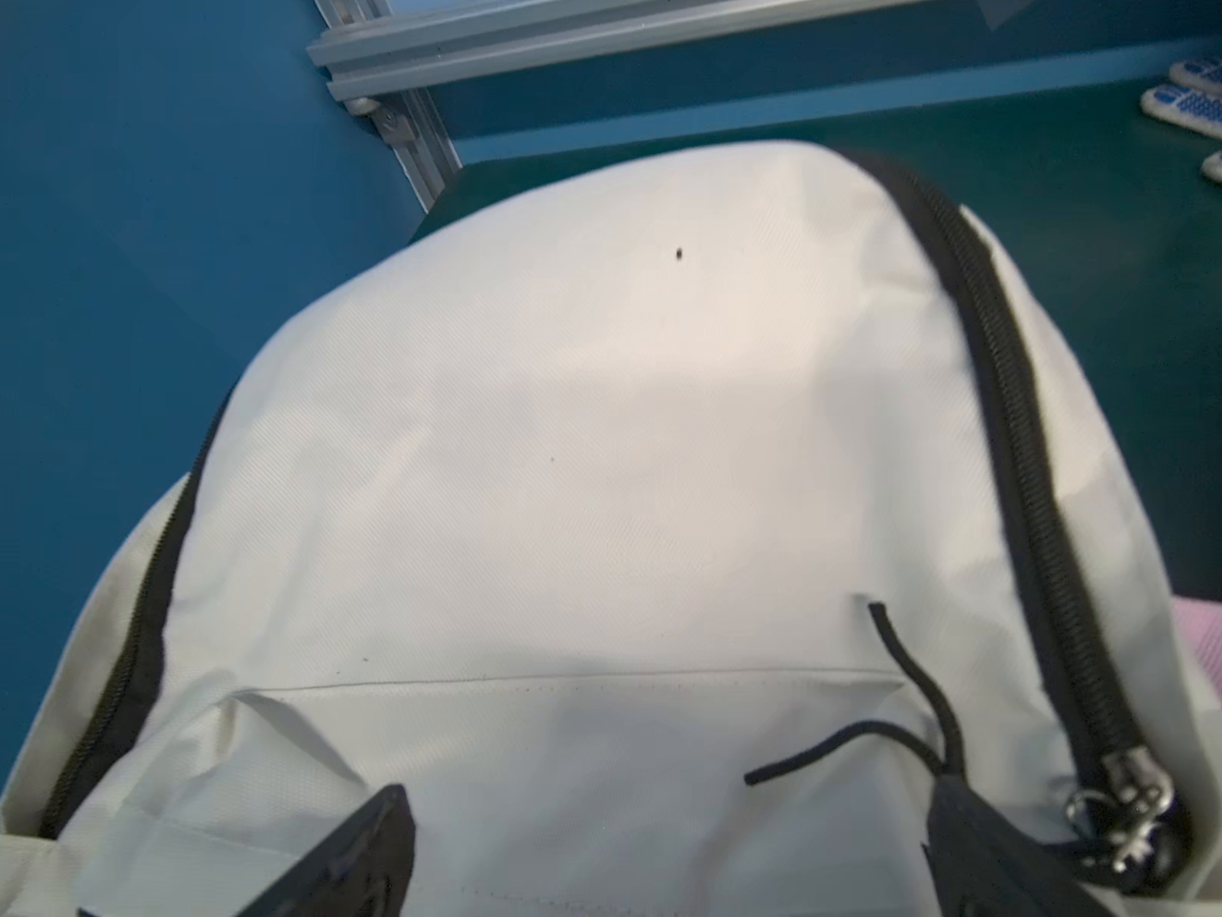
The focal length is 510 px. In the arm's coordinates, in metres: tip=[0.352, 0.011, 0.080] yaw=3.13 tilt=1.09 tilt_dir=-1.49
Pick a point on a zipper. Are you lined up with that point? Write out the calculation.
Zipper: pixel (132, 689)
Spot straight below the gripper: (708, 805)
Gap right in the image ≈ -0.198 m
Gap up in the image ≈ 0.035 m
Image right, in the arm's axes = (cos(yaw), sin(yaw)) = (cos(3.13), sin(3.13)) = (-1.000, 0.012)
Image up, in the arm's axes = (-sin(yaw), cos(yaw)) = (-0.012, -1.000)
Move = gap right × image right + gap up × image up = -0.198 × (-1.000, 0.012) + 0.035 × (-0.012, -1.000) = (0.198, -0.037) m
New position = tip + move = (0.352, 0.011) + (0.198, -0.037) = (0.550, -0.026) m
Length of the move = √(0.198² + (-0.037)²) = 0.201 m
Lined up (within 0.02 m)? 0.201 ≥ 0.02, so no
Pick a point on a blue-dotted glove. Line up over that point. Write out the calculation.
Blue-dotted glove: pixel (1201, 103)
Spot straight below the gripper: (708, 805)
Gap right in the image ≈ 0.272 m
Gap up in the image ≈ 0.292 m
Image right, in the arm's axes = (cos(yaw), sin(yaw)) = (cos(3.13), sin(3.13)) = (-1.000, 0.012)
Image up, in the arm's axes = (-sin(yaw), cos(yaw)) = (-0.012, -1.000)
Move = gap right × image right + gap up × image up = 0.272 × (-1.000, 0.012) + 0.292 × (-0.012, -1.000) = (-0.276, -0.289) m
New position = tip + move = (0.352, 0.011) + (-0.276, -0.289) = (0.076, -0.278) m
Length of the move = √((-0.276)² + (-0.289)²) = 0.400 m
Lined up already (within 0.02 m)? 0.400 ≥ 0.02, so no
